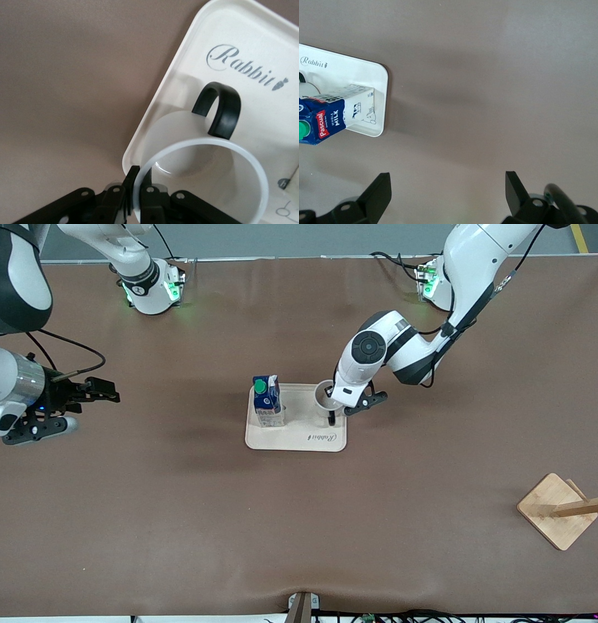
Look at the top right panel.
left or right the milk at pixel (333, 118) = Left
